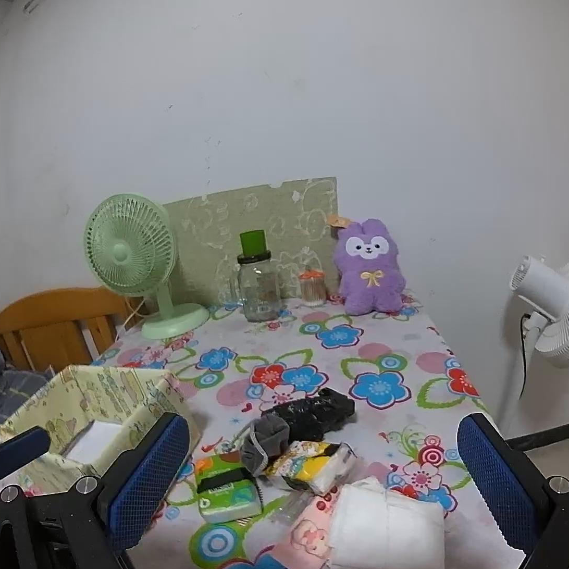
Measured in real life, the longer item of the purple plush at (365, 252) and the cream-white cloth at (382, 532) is the purple plush.
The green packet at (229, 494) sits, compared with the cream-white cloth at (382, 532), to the left in the photo.
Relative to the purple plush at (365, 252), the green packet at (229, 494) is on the left in the image.
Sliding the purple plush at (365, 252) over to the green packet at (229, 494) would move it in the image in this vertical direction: down.
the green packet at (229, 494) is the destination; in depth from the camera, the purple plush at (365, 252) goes closer
